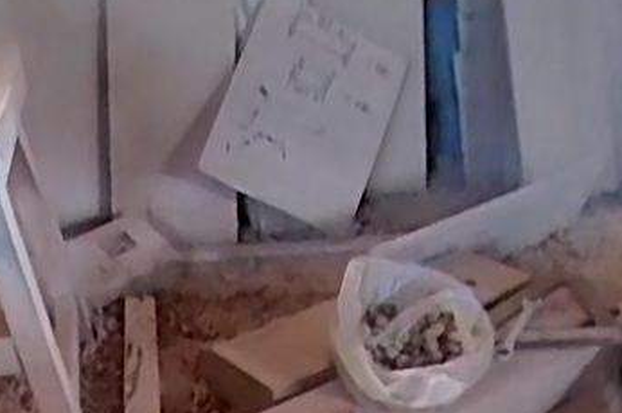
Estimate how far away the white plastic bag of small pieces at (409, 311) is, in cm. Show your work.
Endpoints: (331, 332), (494, 332)
Real size ≈ 20.7 cm
Apparent size = 494 - 331 = 163 px
Focal length ≈ 1030 px
Distance = focal length × real size / apparent size = 1030 × 20.7 / 163 = 130.8 cm
